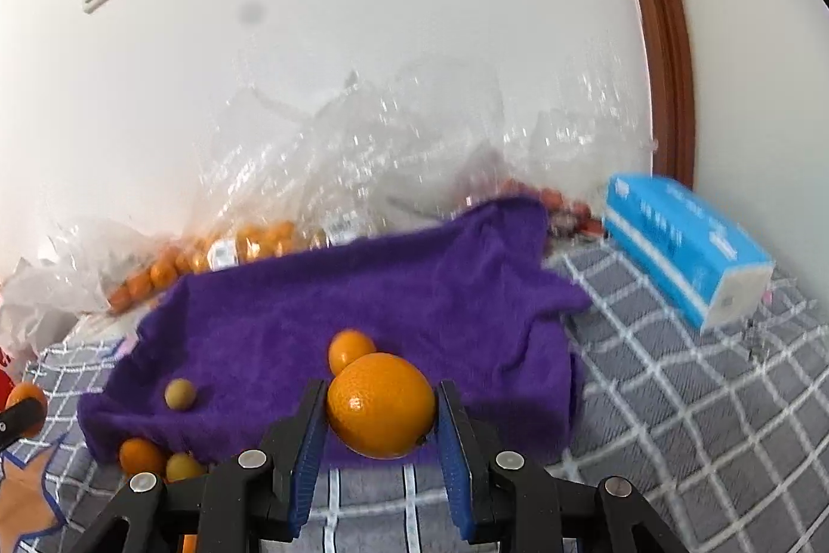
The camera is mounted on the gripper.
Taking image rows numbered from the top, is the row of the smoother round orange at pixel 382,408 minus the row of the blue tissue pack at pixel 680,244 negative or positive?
positive
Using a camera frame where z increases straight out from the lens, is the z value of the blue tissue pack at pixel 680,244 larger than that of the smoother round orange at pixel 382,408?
yes
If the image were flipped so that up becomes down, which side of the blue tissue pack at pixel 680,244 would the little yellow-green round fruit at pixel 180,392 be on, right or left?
left
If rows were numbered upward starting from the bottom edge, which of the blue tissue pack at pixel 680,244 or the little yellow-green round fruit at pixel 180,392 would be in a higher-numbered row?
the blue tissue pack
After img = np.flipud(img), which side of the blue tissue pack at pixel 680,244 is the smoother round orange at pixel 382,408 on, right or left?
left
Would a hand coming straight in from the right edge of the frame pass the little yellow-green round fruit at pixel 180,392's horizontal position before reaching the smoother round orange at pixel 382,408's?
no
